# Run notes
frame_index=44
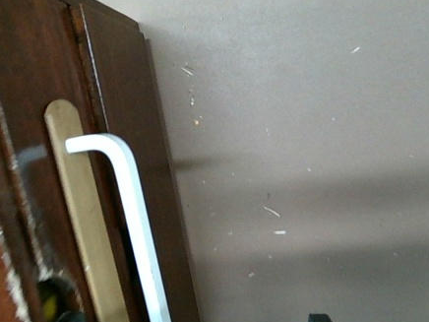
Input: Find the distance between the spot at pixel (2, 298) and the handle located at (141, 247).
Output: approximately 6.8 centimeters
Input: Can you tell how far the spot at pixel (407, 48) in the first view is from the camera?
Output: approximately 30.2 centimeters
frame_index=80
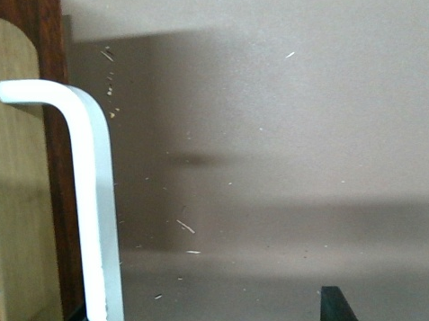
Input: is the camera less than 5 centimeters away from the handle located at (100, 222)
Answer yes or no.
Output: no
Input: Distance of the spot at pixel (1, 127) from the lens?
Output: approximately 13.3 centimeters
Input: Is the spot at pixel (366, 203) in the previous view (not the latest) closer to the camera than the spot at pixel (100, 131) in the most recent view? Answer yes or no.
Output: no
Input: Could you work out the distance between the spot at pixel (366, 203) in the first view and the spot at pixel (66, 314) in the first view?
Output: approximately 26.3 centimeters
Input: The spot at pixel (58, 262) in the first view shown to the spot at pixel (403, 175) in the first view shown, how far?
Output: approximately 27.1 centimeters
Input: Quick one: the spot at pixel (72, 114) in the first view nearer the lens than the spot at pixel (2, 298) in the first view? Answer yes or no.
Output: no
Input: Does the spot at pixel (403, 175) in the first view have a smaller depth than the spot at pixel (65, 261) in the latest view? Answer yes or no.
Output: no
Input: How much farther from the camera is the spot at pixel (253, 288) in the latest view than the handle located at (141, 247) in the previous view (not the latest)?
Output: 6.6 centimeters
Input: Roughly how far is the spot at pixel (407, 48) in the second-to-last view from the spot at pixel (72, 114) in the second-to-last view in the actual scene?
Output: approximately 25.3 centimeters
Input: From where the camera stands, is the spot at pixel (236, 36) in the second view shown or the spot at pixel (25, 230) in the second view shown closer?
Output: the spot at pixel (25, 230) in the second view shown
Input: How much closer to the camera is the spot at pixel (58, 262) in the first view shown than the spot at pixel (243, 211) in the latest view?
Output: 8.4 centimeters
